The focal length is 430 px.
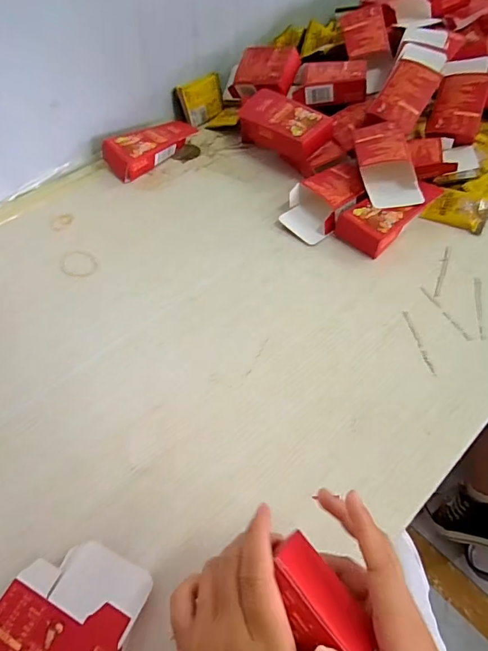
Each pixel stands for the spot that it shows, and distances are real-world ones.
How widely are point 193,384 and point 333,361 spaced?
15.9cm

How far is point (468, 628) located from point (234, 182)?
102.5 cm

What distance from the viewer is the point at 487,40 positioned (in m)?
0.806

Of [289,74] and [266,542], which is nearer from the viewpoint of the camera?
[266,542]

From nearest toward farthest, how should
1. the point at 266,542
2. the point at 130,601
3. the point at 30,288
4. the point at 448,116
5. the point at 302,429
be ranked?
the point at 266,542, the point at 130,601, the point at 302,429, the point at 30,288, the point at 448,116

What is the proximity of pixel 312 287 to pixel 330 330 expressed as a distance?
70 millimetres

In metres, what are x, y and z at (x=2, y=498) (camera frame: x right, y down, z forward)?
(-0.222, 0.159, 0.398)

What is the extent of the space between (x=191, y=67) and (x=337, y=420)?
26.06 inches

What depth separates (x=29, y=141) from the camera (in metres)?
0.654

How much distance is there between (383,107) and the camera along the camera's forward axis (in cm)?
65.1

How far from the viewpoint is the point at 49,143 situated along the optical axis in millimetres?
669

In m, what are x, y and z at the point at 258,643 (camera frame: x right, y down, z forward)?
(0.008, 0.162, 0.221)

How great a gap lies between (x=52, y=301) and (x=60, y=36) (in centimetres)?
37.4

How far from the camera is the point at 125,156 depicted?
0.682m

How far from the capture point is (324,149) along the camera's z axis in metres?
0.674

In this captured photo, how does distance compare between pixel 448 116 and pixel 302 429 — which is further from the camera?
pixel 448 116

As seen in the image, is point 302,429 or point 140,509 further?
point 302,429

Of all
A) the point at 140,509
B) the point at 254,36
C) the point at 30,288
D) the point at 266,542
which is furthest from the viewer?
the point at 254,36

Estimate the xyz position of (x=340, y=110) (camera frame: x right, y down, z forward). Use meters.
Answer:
(0.158, -0.351, 0.709)

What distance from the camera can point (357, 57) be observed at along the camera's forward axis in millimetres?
733

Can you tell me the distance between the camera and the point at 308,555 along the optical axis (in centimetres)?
25.4

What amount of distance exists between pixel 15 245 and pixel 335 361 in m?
0.468

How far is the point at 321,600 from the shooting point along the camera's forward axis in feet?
0.775
